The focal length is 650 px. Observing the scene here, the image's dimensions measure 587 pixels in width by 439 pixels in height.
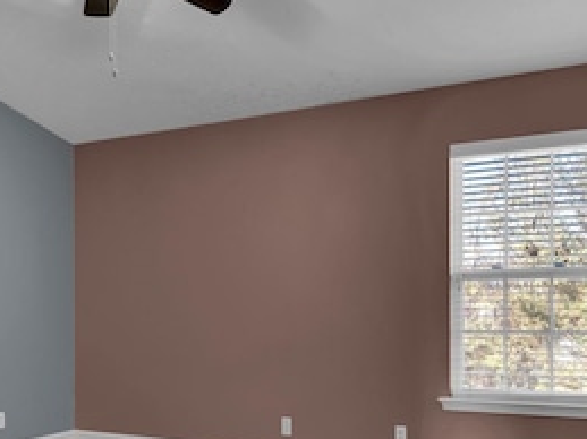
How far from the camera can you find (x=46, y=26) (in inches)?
162

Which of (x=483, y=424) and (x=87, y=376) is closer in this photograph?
(x=483, y=424)

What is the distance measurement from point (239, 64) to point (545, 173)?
1961 millimetres

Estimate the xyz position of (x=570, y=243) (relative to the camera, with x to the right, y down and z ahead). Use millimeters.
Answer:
(1602, 147, 3681)

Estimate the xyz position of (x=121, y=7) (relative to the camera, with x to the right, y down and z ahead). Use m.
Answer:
(-0.92, -1.11, 3.80)

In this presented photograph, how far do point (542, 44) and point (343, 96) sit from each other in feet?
4.33

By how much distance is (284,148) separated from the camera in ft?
15.5

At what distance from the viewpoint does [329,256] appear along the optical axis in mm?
4432

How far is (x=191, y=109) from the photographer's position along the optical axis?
4860mm

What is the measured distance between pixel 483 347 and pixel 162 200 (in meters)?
2.73

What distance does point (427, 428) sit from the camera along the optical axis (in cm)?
391

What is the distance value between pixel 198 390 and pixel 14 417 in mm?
1417

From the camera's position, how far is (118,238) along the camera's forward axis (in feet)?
17.7

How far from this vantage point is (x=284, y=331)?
4556 mm

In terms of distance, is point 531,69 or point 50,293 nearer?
point 531,69

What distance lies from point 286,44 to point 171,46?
709 millimetres

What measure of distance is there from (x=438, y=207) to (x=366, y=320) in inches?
34.4

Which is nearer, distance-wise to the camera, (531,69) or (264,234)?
(531,69)

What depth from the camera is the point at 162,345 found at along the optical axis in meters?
5.06

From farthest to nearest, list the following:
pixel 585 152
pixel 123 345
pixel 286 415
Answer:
pixel 123 345, pixel 286 415, pixel 585 152

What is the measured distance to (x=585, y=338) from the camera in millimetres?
3573

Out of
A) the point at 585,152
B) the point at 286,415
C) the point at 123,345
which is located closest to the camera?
the point at 585,152

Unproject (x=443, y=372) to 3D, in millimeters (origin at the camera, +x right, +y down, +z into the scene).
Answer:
(945, 967, 3937)
